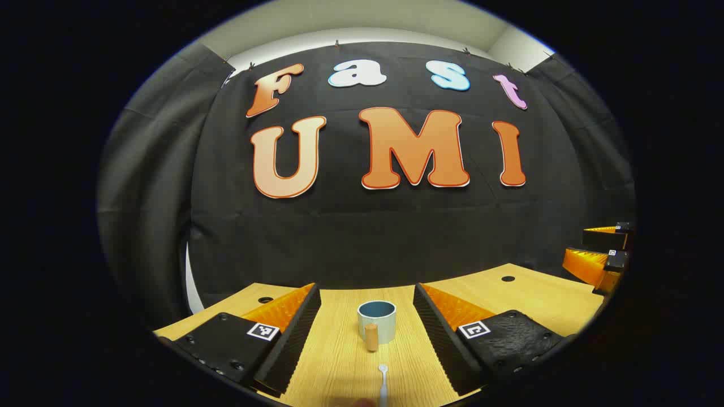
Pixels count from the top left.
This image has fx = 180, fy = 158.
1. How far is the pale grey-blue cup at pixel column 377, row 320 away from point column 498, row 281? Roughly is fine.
Around 48 cm.
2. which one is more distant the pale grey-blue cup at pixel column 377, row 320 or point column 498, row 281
Point column 498, row 281 is further.
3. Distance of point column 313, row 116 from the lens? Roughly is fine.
Approximately 52 cm.
